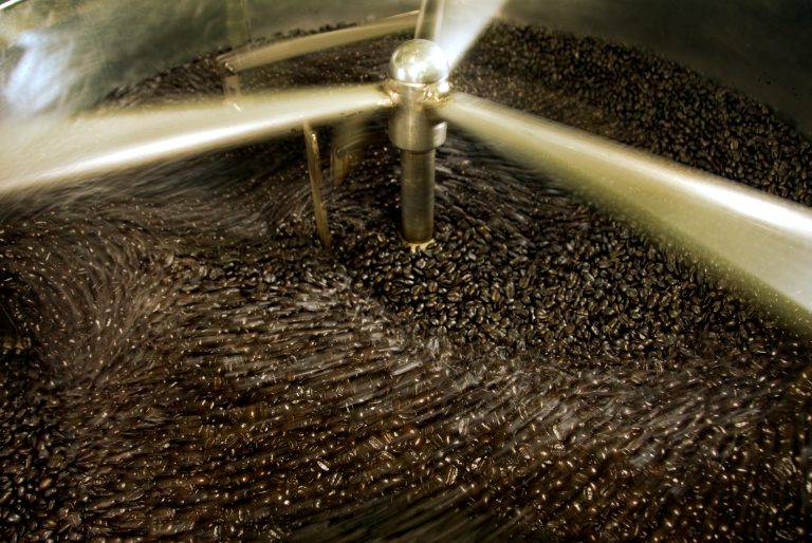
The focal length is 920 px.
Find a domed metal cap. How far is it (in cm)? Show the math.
Location: (419, 63)
Endpoints: (389, 63), (447, 62)
Apparent size = sqrt((447 - 389)^2 + (63 - 62)^2) = 58 px
True size ≈ 5.7 cm
Depth = focal length * true size / apparent size = 920 * 5.7 / 58 = 90.4 cm
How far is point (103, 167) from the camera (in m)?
1.103
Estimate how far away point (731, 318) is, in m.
0.956
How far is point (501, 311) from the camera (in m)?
0.968
